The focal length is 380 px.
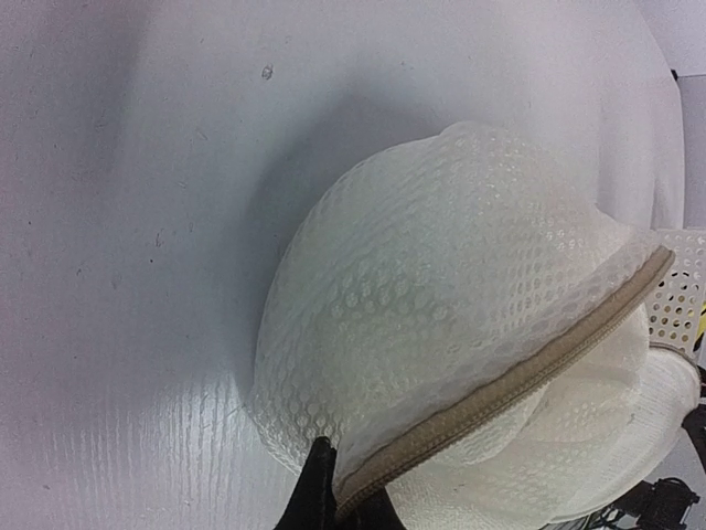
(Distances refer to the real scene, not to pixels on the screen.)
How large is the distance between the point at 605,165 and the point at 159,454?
36.0 cm

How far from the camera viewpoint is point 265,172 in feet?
0.405

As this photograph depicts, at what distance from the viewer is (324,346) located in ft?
0.368

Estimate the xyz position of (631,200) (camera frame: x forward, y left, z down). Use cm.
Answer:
(30.9, -29.7, -6.1)

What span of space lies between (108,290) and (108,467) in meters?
0.066

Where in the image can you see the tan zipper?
[496,387]

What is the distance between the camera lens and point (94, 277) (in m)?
0.099

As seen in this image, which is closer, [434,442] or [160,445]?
[434,442]

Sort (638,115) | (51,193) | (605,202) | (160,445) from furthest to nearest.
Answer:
(638,115)
(605,202)
(160,445)
(51,193)

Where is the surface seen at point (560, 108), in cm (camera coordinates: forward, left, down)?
(21.7, -15.0, -10.4)

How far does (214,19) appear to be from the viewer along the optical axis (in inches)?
4.18

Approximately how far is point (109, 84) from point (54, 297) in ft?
0.223

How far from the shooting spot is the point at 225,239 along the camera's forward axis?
11.9cm

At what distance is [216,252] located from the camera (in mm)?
118

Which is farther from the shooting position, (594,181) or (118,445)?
(594,181)

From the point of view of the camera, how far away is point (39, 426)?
3.52 inches

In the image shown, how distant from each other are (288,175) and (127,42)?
73mm

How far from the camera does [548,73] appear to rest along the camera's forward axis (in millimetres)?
208
